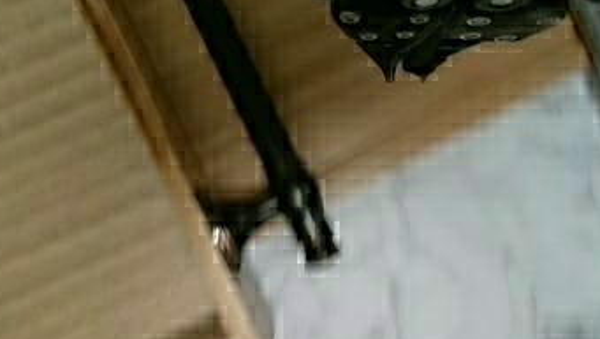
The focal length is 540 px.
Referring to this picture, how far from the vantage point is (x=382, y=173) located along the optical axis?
0.381 m

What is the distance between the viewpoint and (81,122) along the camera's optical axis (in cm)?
38.3

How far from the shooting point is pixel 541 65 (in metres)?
0.387

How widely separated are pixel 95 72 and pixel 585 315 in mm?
389

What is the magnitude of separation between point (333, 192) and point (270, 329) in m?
0.102

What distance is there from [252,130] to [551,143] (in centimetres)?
22.3

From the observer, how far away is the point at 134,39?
1.158ft

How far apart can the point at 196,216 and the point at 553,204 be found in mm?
262

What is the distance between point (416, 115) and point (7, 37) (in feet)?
0.960

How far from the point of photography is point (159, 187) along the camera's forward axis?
1.250 feet

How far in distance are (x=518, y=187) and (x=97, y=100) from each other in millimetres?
307

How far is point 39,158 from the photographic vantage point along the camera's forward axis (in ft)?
1.255

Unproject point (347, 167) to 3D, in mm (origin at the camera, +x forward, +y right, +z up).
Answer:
(382, 33, 1)

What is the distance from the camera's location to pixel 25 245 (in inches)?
14.96

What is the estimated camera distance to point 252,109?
32.3cm

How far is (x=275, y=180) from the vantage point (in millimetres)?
320

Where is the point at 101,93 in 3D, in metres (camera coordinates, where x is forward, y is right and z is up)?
(0.384, -0.140, 0.053)

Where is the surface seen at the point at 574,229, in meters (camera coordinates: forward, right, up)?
(0.394, 0.198, -0.043)
